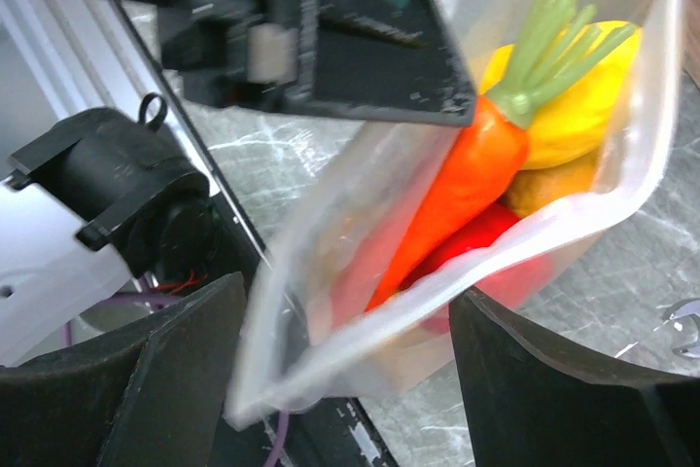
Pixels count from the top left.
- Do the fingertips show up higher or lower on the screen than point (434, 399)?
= Higher
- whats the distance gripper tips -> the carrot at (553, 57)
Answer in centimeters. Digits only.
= 12.7
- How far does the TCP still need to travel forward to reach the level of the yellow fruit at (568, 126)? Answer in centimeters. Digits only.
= 6.8
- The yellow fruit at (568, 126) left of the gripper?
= No
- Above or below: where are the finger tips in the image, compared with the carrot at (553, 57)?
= Below
